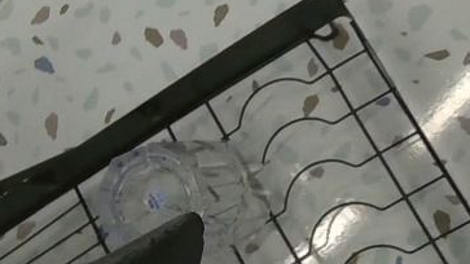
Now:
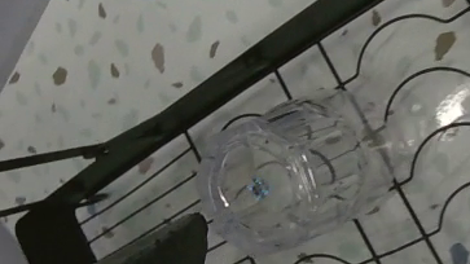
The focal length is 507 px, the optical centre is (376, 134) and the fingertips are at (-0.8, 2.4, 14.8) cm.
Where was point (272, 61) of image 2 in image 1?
[167, 115]
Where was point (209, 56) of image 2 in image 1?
[103, 122]
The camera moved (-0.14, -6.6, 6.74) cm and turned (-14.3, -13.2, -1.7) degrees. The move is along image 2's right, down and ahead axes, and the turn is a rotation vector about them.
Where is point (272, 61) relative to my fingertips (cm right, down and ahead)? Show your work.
Match in image 1: (167, 115)
Lens distortion: small
Without the rotation = (167, 115) rotated by (14.3, 13.2, 1.7) degrees = (291, -15)
Parallax in y = -15 − 61 = -76 px
Pixels from centre = -15 − 134 = -149 px
Depth = (focal length × move down − pixels from centre × move ahead) ÷ parallax = (507 × (-6.6) − (-149) × 6.74) ÷ (-76) = (-3346.2 − (-1004.26)) ÷ (-76) = -2341.94 ÷ (-76) = 30.8 cm
Right of the camera = (x − centre x) × depth ÷ focal length = (272 − 376) × 30.8 ÷ 507 = -6.3 cm
Down from the camera = (y − centre y) × depth ÷ focal length = (61 − 134) × 30.8 ÷ 507 = -4.4 cm
Offset = (right, down, depth) − fingertips = (-6.3, -4.4, 30.8) − (-0.8, 2.4, 14.8) = (-5.5, -6.8, 16.0) cm
Would the fingertips close on that exact spot? no
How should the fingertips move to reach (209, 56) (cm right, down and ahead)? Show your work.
Match in image 1: (103, 122)
Lens distortion: small
Without the rotation = (103, 122) rotated by (14.3, 13.2, 1.7) degrees = (235, -8)
Parallax in y = -8 − 56 = -64 px
Pixels from centre = -8 − 134 = -142 px
Depth = (focal length × move down − pixels from centre × move ahead) ÷ parallax = (507 × (-6.6) − (-142) × 6.74) ÷ (-64) = (-3346.2 − (-957.08)) ÷ (-64) = -2389.12 ÷ (-64) = 37.3 cm
Right of the camera = (x − centre x) × depth ÷ focal length = (209 − 376) × 37.3 ÷ 507 = -12.3 cm
Down from the camera = (y − centre y) × depth ÷ focal length = (56 − 134) × 37.3 ÷ 507 = -5.7 cm
Offset = (right, down, depth) − fingertips = (-12.3, -5.7, 37.3) − (-0.8, 2.4, 14.8) = (-11.5, -8.1, 22.5) cm
Would the fingertips close on that exact spot? no
